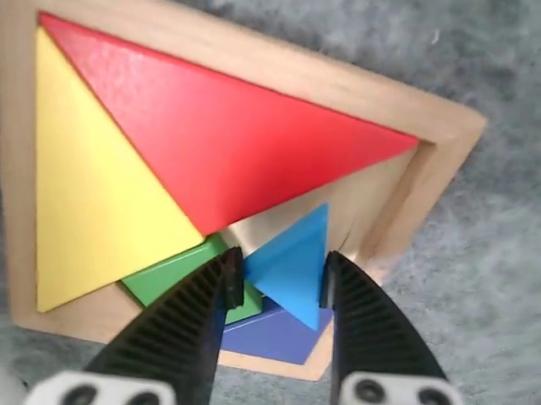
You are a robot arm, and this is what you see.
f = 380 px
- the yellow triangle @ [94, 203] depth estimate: 4.4 inches
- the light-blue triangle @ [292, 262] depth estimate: 4.2 inches
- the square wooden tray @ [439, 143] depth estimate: 4.0 inches
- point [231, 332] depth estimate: 5.5 inches
